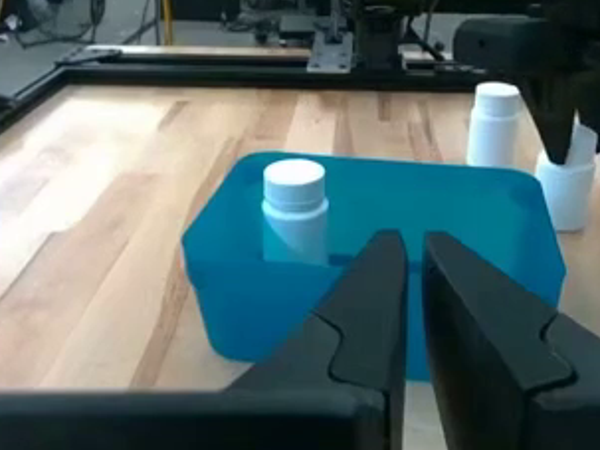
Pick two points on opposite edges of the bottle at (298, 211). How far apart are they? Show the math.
True size ≈ 3.7 cm
Edges: (264, 211), (327, 211)
Size in pixels = 327 − 264 = 63 px
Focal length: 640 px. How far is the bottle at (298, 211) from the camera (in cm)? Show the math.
Distance from the camera = focal length × true size / size in pixels = 640 × 3.7 / 63 = 37.6 cm
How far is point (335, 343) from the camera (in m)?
0.066
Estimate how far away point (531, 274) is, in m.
0.361
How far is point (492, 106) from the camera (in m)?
0.531
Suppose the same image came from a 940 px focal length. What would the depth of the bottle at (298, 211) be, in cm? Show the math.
Distance from the camera = focal length × true size / size in pixels = 940 × 3.7 / 63 = 55.2 cm
